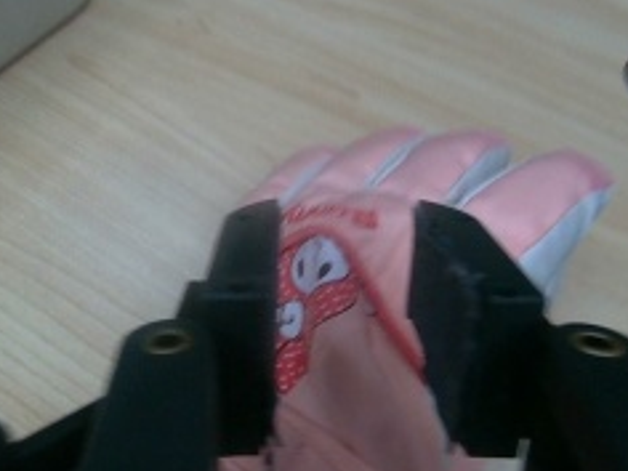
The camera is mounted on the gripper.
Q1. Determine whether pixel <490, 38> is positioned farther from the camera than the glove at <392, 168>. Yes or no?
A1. yes

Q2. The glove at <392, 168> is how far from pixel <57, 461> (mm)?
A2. 140 millimeters

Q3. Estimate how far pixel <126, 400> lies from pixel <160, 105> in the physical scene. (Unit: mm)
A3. 245 millimeters

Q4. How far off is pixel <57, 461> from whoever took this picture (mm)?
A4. 65 millimeters

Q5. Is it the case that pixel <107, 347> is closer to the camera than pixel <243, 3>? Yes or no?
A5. yes

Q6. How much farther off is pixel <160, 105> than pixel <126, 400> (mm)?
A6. 224 millimeters

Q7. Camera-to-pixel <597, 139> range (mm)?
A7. 296 millimeters

